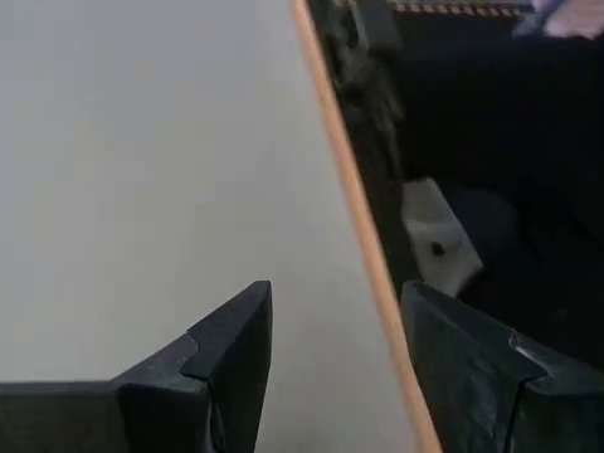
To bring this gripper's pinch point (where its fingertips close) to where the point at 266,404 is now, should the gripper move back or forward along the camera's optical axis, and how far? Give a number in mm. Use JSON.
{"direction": "forward", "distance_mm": 96}

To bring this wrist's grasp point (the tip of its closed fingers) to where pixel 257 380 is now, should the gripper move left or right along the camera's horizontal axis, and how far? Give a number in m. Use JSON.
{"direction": "left", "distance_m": 0.019}

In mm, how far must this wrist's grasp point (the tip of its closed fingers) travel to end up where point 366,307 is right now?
132

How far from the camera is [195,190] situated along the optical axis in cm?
23.4

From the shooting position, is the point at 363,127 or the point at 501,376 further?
the point at 363,127

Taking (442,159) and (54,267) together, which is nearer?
(54,267)

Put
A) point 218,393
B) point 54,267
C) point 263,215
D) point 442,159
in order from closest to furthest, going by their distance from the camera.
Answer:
point 218,393, point 54,267, point 263,215, point 442,159

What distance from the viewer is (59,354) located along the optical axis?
19.0cm

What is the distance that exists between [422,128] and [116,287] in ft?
1.95

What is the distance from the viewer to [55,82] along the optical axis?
0.23m

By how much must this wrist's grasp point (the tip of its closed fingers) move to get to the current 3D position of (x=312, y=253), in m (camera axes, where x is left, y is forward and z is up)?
(0.003, 0.130, 0.004)

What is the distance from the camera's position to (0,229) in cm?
20.2

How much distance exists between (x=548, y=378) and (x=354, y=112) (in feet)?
0.79

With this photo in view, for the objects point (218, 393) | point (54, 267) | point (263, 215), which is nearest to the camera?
point (218, 393)

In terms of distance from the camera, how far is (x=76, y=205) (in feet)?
0.70

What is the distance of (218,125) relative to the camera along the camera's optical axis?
252mm

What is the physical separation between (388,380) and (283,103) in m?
0.18

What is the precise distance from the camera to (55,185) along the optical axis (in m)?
0.22

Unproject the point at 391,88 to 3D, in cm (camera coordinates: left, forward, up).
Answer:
(-5.3, 24.2, 8.2)

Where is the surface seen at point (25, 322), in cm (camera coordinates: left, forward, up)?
(13.2, 19.1, -4.6)

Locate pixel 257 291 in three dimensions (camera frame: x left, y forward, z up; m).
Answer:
(0.011, 0.099, -0.016)

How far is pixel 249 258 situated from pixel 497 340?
0.17 m

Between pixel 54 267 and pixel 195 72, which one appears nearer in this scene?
pixel 54 267

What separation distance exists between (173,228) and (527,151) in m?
0.55

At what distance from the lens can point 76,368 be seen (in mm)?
190

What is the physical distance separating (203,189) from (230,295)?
63mm

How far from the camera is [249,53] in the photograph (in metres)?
0.28
